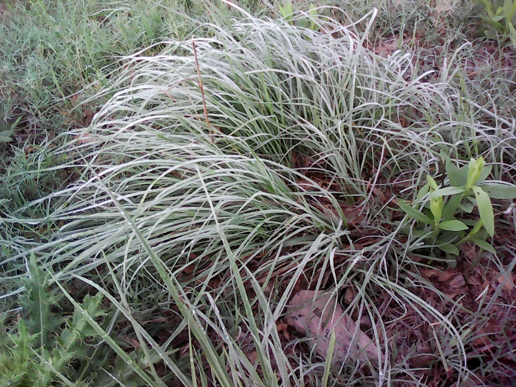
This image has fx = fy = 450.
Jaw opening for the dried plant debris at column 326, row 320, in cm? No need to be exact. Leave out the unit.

7

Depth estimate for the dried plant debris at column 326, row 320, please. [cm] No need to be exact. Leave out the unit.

70

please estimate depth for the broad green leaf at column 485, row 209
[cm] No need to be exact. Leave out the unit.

62

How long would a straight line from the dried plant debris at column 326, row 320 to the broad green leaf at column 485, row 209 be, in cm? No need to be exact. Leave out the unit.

28

